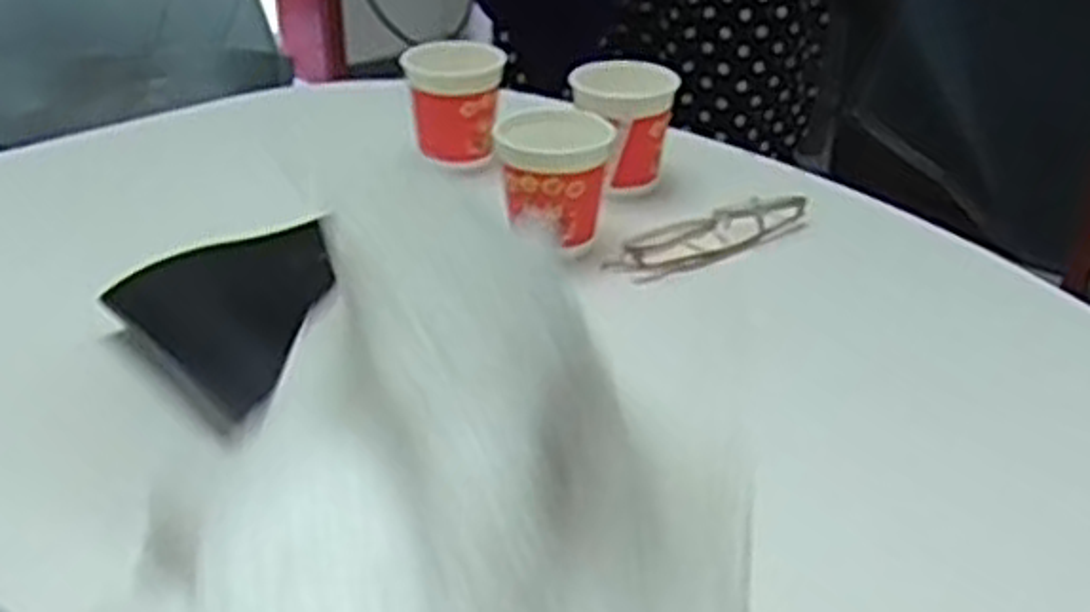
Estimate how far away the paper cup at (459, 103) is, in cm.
74.8
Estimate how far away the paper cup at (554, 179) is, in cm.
64.3
